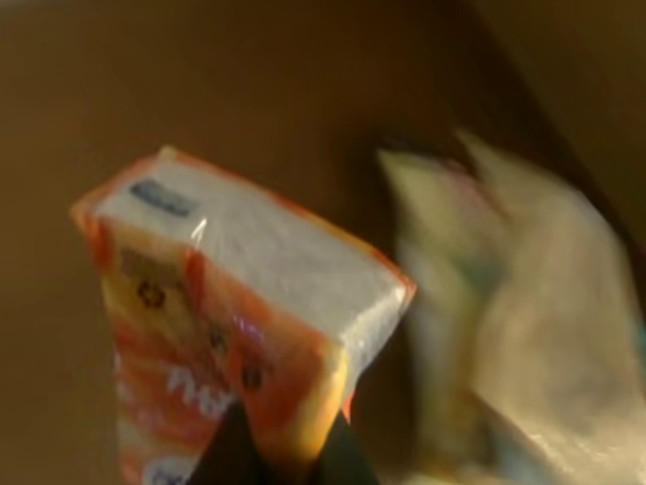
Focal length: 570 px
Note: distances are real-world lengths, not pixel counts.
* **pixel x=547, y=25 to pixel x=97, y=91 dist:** 34cm
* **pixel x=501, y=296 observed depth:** 28cm
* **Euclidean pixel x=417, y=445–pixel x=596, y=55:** 31cm
